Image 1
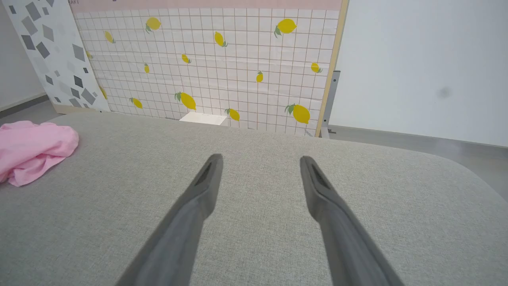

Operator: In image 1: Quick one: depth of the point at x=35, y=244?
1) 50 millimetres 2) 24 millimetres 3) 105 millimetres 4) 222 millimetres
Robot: 4
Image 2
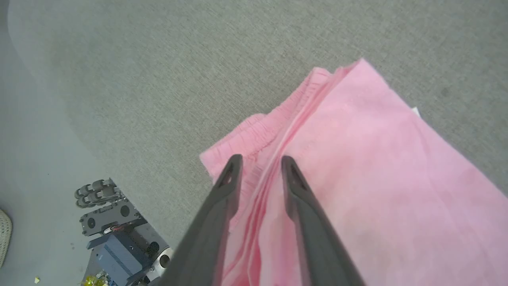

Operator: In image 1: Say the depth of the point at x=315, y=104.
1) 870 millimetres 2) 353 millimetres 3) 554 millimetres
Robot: 1
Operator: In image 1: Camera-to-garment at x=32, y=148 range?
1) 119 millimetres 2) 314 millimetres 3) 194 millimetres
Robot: 2
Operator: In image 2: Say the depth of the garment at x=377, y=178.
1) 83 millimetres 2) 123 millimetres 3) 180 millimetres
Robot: 2
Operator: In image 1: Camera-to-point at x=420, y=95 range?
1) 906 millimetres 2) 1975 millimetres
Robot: 1
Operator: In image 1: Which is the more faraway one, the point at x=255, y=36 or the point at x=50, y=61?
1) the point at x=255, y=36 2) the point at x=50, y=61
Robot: 2
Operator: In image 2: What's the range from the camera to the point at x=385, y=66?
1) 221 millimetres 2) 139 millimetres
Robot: 2
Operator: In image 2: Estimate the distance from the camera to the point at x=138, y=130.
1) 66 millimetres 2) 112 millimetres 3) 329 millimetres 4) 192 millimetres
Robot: 4
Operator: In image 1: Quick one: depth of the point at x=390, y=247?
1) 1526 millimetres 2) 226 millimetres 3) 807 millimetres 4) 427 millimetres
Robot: 2
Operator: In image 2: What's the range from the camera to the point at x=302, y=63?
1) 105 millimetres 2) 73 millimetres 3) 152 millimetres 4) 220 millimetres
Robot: 3
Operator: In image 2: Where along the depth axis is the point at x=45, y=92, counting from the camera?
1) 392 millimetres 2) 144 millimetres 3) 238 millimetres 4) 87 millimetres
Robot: 3
